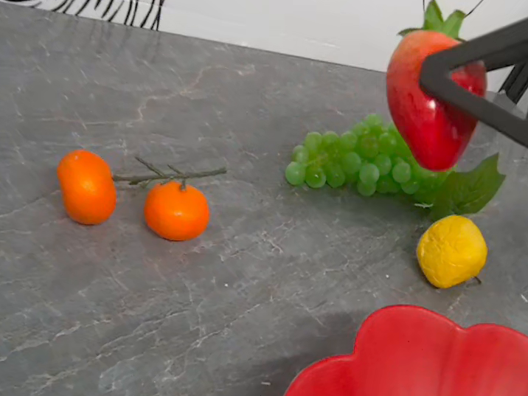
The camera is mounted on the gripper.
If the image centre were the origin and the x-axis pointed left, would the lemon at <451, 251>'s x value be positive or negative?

Negative.

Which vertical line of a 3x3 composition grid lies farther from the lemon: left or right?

Left.

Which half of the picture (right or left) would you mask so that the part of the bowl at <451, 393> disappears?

Right.

